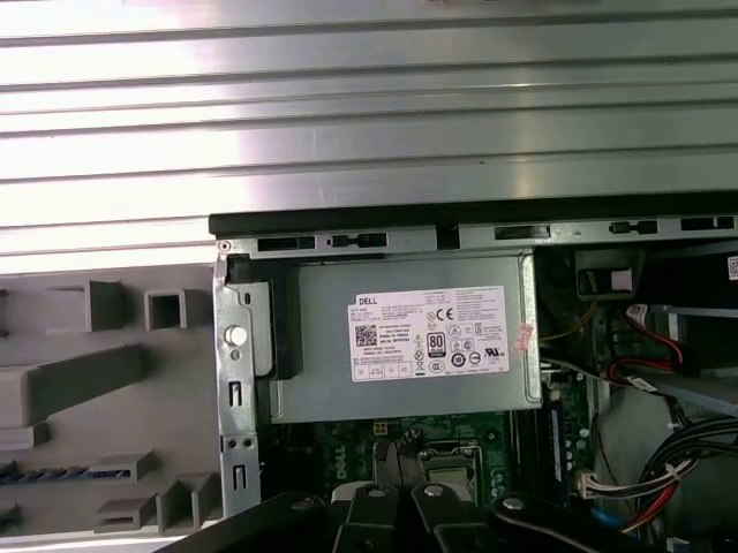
**Question:** Depth reading at the spot at pixel [181, 187] (mm)?
**Answer:** Around 380 mm.

**Question:** Is the spot at pixel [266, 513] nearer the camera than the spot at pixel [275, 232] is?
**Answer:** Yes.

**Question:** what is distance of the spot at pixel [577, 300] to the camera
Measure in mm.
**Answer:** Around 371 mm.

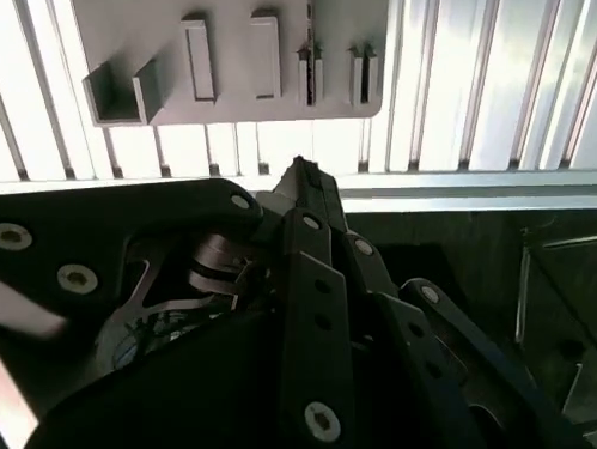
**Question:** Depth reading at the spot at pixel [58, 213] (mm)?
**Answer:** Around 83 mm.

**Question:** Is the spot at pixel [10, 363] nearer the camera than the spot at pixel [465, 302] is?
**Answer:** Yes.

**Question:** what is distance of the spot at pixel [473, 20] to the camera
Measure in mm.
**Answer:** Around 324 mm.

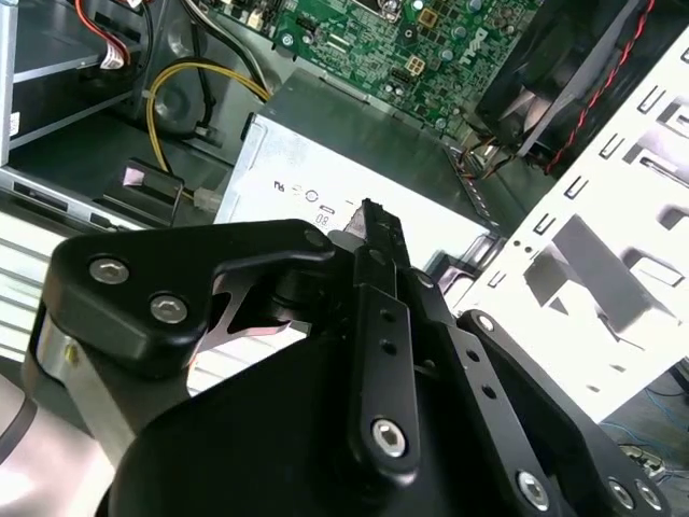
**Question:** Depth reading at the spot at pixel [145, 364] (mm)?
**Answer:** Around 72 mm.

**Question:** Is the spot at pixel [348, 206] nearer the camera than the spot at pixel [60, 366] is?
**Answer:** No.

**Question:** what is distance of the spot at pixel [233, 72] to the camera
Measure in mm.
**Answer:** Around 307 mm.

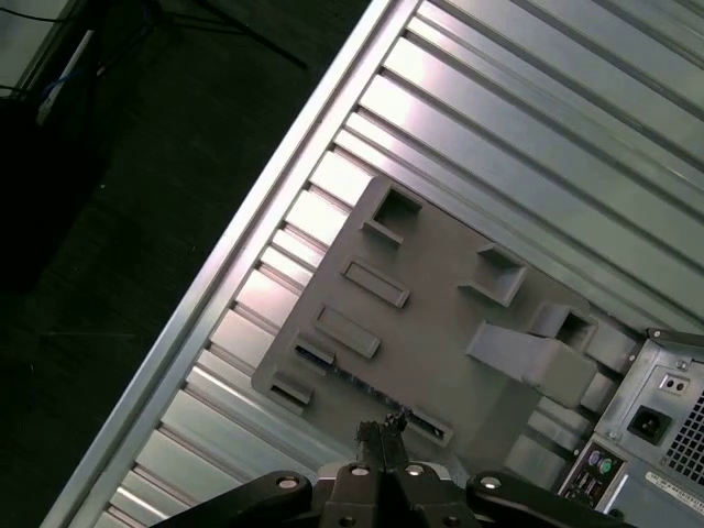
**Question:** Depth reading at the spot at pixel [376, 230] (mm)?
**Answer:** Around 337 mm.

**Question:** Is the spot at pixel [325, 473] nearer the camera than the spot at pixel [299, 312] is?
**Answer:** Yes.

**Question:** what is distance of the spot at pixel [606, 144] to the camera
Measure in mm.
**Answer:** Around 379 mm.

